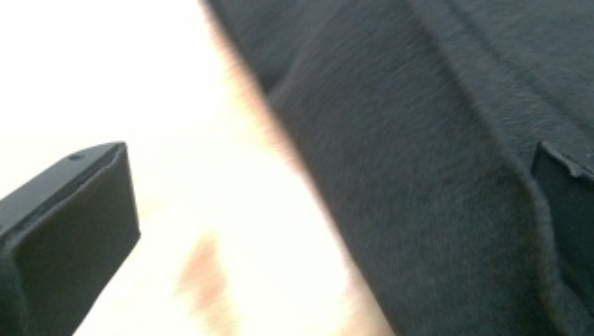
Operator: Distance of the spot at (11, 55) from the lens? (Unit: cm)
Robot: 17 cm
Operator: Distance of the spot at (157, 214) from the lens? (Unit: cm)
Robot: 13 cm
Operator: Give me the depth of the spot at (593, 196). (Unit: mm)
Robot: 72 mm
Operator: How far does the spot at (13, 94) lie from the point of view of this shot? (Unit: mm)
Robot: 160 mm
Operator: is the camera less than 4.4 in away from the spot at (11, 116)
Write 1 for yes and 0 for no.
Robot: 0
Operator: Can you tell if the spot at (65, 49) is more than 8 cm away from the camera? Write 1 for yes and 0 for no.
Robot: 1
